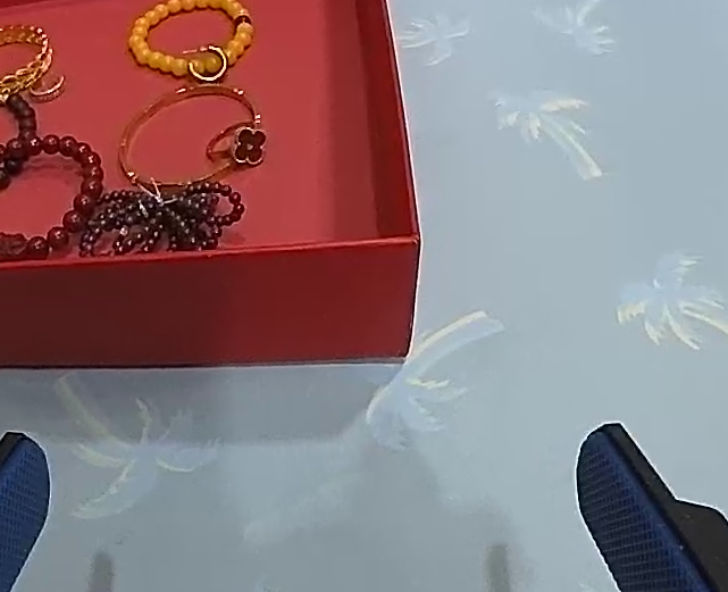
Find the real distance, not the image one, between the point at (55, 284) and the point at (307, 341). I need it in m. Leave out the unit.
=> 0.069
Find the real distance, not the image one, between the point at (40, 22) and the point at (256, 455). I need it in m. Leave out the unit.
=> 0.269
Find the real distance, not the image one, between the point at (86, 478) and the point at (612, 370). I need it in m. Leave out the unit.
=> 0.153
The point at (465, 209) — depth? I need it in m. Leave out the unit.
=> 0.238
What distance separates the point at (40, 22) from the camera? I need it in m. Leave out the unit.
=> 0.321
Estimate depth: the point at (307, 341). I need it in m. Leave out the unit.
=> 0.192
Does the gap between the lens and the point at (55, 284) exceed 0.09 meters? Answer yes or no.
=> yes
